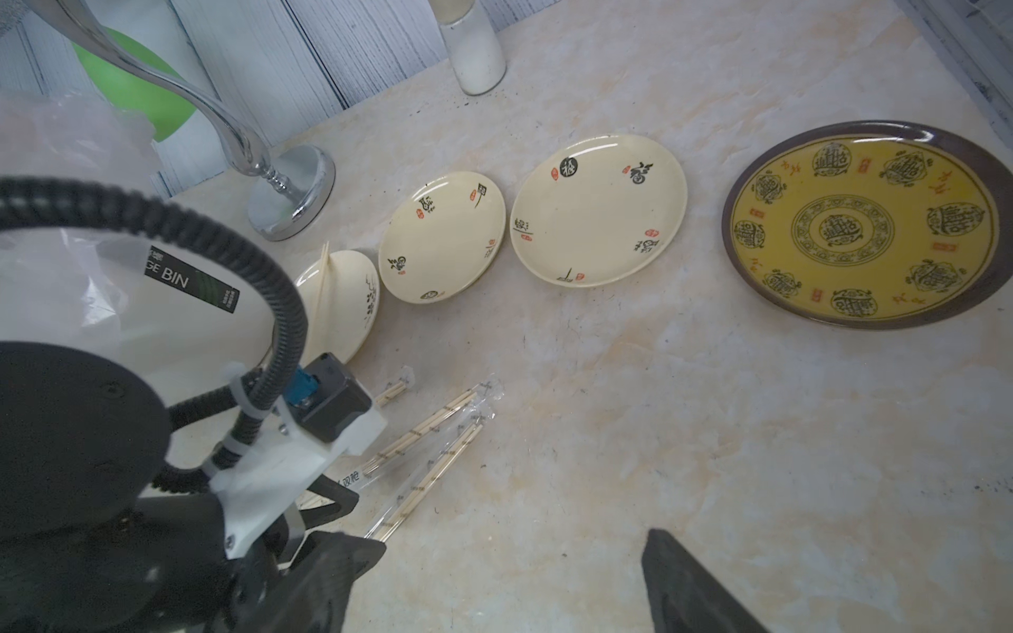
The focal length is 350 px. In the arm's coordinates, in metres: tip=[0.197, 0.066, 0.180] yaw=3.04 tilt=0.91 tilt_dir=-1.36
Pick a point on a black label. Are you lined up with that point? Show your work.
Black label: pixel (192, 279)
Going straight down, the gripper lands at: (593, 512)
Error right in the image ≈ -0.354 m
Error up in the image ≈ 0.187 m
Image right, in the arm's axes = (cos(yaw), sin(yaw)) = (cos(3.04), sin(3.04)) = (-0.995, 0.101)
Image up, in the arm's axes = (-sin(yaw), cos(yaw)) = (-0.101, -0.995)
Move = error right × image right + error up × image up = -0.354 × (-0.995, 0.101) + 0.187 × (-0.101, -0.995) = (0.333, -0.222) m
New position = tip + move = (0.197, 0.066) + (0.333, -0.222) = (0.530, -0.156) m
Length of the move = √(0.333² + (-0.222)²) = 0.400 m
Lined up (within 0.02 m)? 0.400 ≥ 0.02, so no
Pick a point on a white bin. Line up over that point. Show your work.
White bin: pixel (164, 327)
Going straight down, the gripper lands at: (593, 512)
Error right in the image ≈ -0.365 m
Error up in the image ≈ 0.141 m
Image right, in the arm's axes = (cos(yaw), sin(yaw)) = (cos(3.04), sin(3.04)) = (-0.995, 0.101)
Image up, in the arm's axes = (-sin(yaw), cos(yaw)) = (-0.101, -0.995)
Move = error right × image right + error up × image up = -0.365 × (-0.995, 0.101) + 0.141 × (-0.101, -0.995) = (0.349, -0.177) m
New position = tip + move = (0.197, 0.066) + (0.349, -0.177) = (0.546, -0.111) m
Length of the move = √(0.349² + (-0.177)²) = 0.391 m
Already lined up (within 0.02 m)? 0.391 ≥ 0.02, so no
